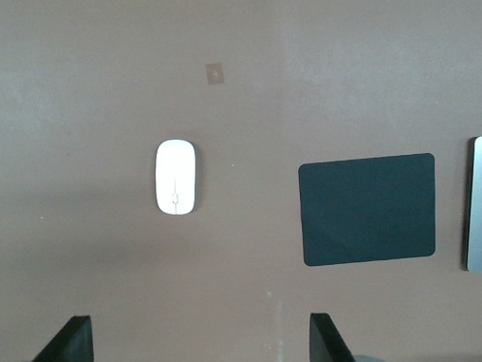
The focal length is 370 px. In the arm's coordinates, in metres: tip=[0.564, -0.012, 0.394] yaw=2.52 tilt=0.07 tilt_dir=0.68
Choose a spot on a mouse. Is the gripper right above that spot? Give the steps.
Mouse: at (176, 178)
Going straight down, the gripper lands at: (224, 181)
Error right in the picture: about -0.070 m
Error up in the picture: about 0.010 m
Picture right, in the arm's axes = (cos(yaw), sin(yaw)) = (cos(2.52), sin(2.52)) = (-0.813, 0.582)
Picture up, in the arm's axes = (-sin(yaw), cos(yaw)) = (-0.582, -0.813)
Move = error right * picture right + error up * picture up = -0.070 * (-0.813, 0.582) + 0.010 * (-0.582, -0.813) = (0.051, -0.049) m
New position = tip + move = (0.564, -0.012) + (0.051, -0.049) = (0.615, -0.061) m
Length of the move = sqrt(0.051^2 + (-0.049)^2) = 0.071 m
Lined up (within 0.02 m)? 0.071 >= 0.02, so no
